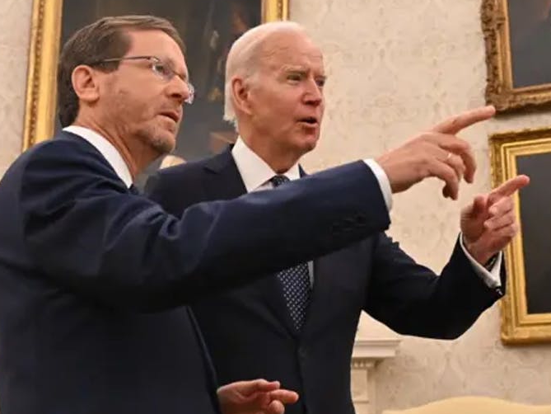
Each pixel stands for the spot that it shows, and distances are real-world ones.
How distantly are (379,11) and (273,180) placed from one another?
3.51 metres

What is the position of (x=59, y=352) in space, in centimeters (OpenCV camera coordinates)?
(-29, 19, 121)

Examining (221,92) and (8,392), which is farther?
(221,92)

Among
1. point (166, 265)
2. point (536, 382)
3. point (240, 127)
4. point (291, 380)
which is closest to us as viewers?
point (166, 265)

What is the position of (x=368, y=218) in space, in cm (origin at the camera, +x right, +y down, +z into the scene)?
(12, 1, 118)

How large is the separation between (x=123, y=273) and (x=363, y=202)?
33 centimetres

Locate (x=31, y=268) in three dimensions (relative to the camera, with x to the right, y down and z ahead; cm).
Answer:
(-33, 8, 124)

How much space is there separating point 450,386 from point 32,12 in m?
3.13

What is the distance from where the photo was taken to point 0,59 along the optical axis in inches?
205

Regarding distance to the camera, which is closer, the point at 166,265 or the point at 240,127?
the point at 166,265

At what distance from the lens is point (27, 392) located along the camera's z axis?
121 cm

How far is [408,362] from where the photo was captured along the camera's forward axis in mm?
4583

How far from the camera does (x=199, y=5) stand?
5.24 metres

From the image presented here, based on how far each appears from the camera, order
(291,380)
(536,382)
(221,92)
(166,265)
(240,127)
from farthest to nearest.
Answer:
(221,92) → (536,382) → (240,127) → (291,380) → (166,265)

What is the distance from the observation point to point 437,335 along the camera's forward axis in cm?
185

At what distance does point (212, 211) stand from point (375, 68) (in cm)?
402

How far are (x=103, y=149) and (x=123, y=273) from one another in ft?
1.12

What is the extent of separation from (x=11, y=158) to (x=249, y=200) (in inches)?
165

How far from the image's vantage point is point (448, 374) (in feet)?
14.8

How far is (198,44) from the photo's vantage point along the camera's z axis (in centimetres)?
519

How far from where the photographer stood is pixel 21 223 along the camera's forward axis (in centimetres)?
124

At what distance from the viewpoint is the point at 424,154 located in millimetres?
1215

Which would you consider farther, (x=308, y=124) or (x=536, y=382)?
(x=536, y=382)
